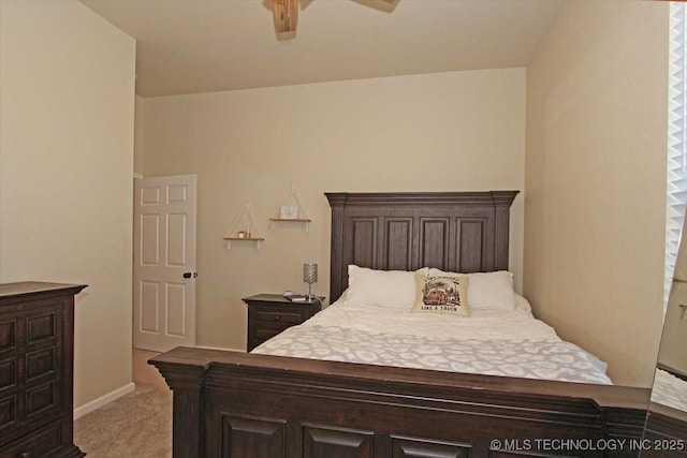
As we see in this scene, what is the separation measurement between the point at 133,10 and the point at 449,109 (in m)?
2.68

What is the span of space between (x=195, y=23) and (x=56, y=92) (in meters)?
1.06

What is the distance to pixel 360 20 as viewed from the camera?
2.80m

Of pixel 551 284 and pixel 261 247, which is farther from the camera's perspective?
pixel 261 247

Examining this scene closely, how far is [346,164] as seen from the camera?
3.89 metres

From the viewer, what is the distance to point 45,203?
246 centimetres

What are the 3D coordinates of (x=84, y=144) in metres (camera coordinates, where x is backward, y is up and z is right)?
(-2.74, 0.60, -1.84)

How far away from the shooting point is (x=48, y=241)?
8.13 ft

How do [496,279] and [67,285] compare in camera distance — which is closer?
[67,285]

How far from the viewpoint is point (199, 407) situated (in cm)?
130

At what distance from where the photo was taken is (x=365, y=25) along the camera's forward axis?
9.37ft

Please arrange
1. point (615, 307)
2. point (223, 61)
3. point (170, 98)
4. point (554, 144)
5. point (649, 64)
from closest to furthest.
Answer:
point (649, 64)
point (615, 307)
point (554, 144)
point (223, 61)
point (170, 98)

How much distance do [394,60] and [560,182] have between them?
5.84 ft

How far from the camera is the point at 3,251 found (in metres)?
2.21

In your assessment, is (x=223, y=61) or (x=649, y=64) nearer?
(x=649, y=64)

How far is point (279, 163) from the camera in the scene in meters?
4.06

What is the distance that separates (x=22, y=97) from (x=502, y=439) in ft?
9.97

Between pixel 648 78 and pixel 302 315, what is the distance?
292cm

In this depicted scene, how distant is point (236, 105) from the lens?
419cm

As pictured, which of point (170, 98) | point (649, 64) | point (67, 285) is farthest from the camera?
point (170, 98)

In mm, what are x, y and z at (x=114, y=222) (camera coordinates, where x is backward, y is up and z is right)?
(-2998, 50, -1787)

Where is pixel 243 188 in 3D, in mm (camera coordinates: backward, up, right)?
(-4152, 441, -1084)

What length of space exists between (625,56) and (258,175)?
3.24m
